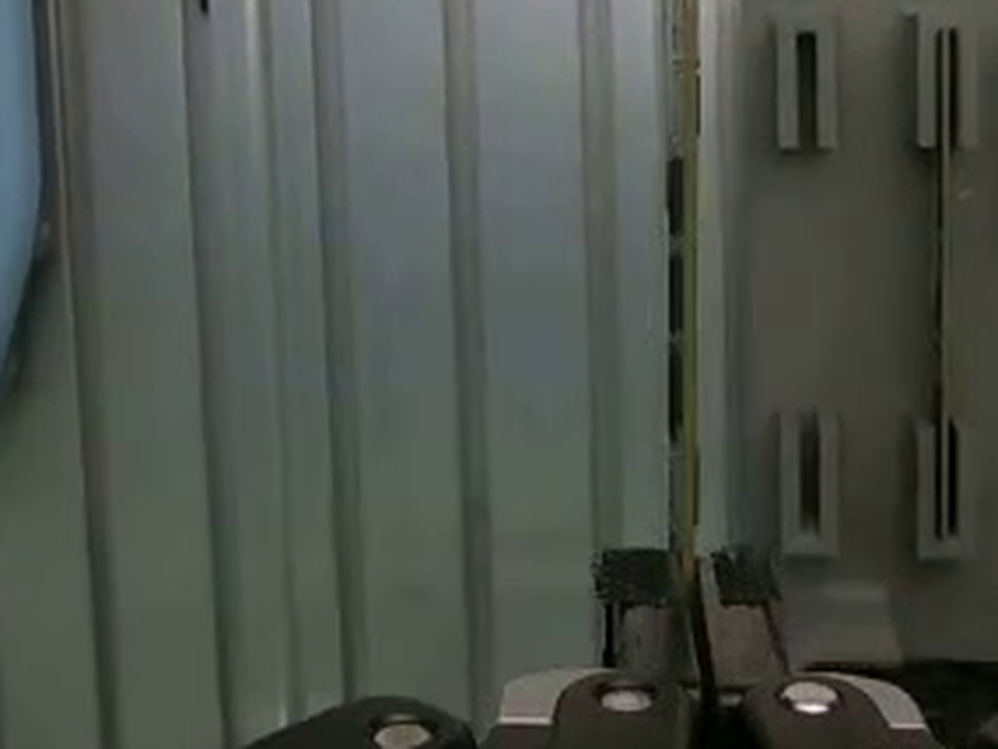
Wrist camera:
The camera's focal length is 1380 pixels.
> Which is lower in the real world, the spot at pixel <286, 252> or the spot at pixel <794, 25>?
spot at pixel <286, 252>
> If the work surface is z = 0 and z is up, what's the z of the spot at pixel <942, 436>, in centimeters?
2.0
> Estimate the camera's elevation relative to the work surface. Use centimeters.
39.4
